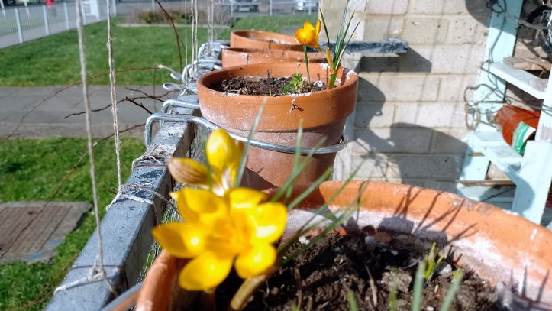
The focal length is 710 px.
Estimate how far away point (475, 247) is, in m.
0.667
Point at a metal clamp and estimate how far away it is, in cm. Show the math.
Pixel: (237, 137)
Edges: (146, 121), (345, 147)
Apparent size = √((345 - 146)² + (147 - 121)²) = 201 px
Real size ≈ 24.6 cm
Distance from the camera = focal length × real size / apparent size = 710 × 24.6 / 201 = 86.9 cm
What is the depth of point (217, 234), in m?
0.531
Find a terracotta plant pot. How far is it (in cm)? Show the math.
Pixel: (280, 118)
Edges: (201, 110), (343, 122)
Apparent size = √((343 - 201)² + (122 - 110)²) = 143 px
Real size ≈ 17.6 cm
Distance from the camera = focal length × real size / apparent size = 710 × 17.6 / 143 = 87.4 cm
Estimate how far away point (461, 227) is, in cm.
67.5
